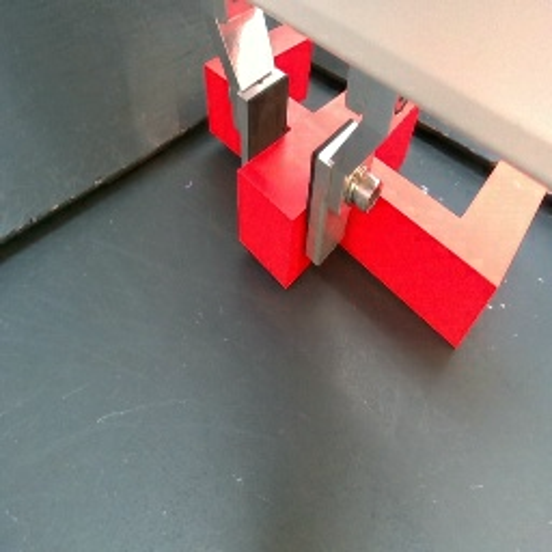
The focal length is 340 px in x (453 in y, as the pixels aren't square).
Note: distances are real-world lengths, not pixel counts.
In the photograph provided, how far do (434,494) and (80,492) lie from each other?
113 millimetres

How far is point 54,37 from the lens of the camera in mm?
161

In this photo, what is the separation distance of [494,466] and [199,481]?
98mm

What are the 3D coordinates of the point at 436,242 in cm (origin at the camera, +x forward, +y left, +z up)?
(13.1, -6.5, 1.0)

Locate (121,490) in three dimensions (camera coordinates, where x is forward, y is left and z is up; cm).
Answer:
(10.7, 4.7, -5.1)

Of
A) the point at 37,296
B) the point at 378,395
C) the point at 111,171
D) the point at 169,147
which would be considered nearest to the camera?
the point at 378,395

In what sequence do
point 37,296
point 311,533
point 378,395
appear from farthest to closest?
point 37,296 → point 378,395 → point 311,533

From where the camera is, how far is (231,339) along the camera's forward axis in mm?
135

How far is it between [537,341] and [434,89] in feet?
0.39

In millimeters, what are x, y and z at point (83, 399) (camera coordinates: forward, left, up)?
(122, 68, -33)

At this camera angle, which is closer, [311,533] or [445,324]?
[311,533]

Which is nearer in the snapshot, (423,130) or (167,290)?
(167,290)

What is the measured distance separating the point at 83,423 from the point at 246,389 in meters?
0.06

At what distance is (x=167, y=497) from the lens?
10.6cm

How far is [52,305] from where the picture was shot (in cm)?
14.3

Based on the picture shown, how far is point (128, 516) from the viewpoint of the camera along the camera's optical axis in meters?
0.10

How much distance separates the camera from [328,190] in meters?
0.12

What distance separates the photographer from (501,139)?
5.8cm

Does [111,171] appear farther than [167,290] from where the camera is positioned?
Yes

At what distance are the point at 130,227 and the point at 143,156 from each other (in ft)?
0.12

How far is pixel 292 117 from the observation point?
16.9 centimetres

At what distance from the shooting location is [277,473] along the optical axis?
0.361 feet

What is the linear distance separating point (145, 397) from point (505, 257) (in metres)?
0.14
